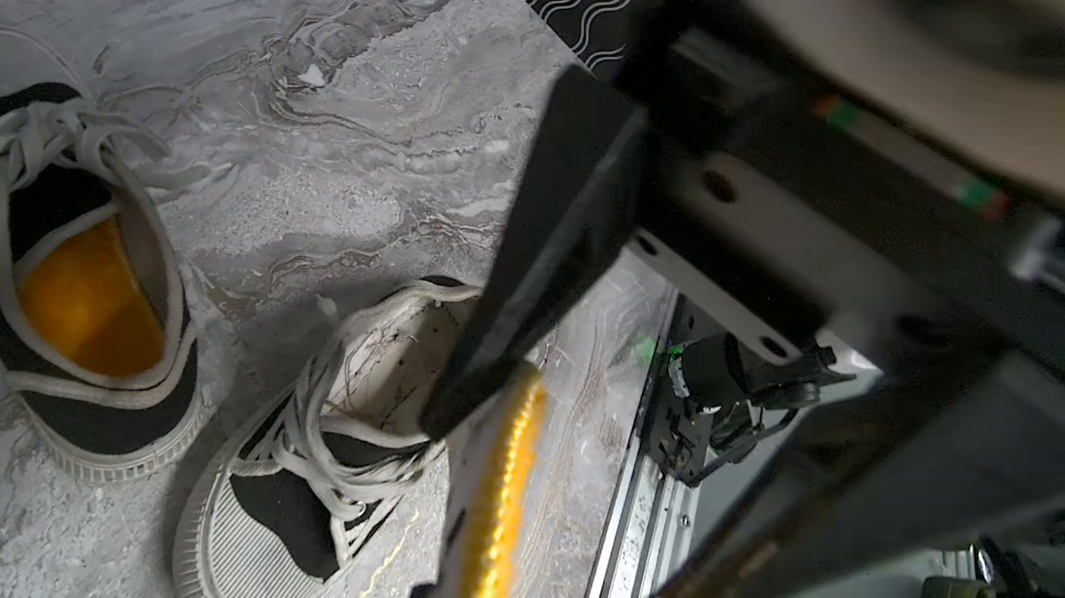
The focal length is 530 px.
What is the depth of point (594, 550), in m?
0.42
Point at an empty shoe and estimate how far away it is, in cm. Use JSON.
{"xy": [320, 458], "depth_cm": 26.2}
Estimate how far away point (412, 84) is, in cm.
47.6
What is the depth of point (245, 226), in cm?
36.4
